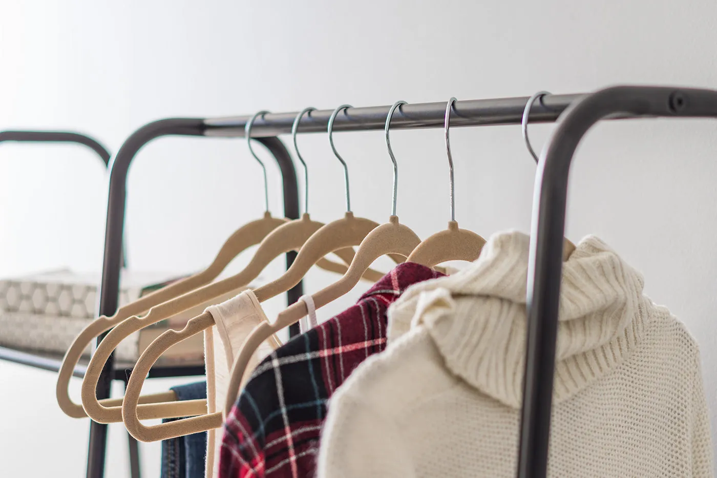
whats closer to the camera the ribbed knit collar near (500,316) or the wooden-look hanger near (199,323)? the ribbed knit collar
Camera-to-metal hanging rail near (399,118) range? 30.7 in
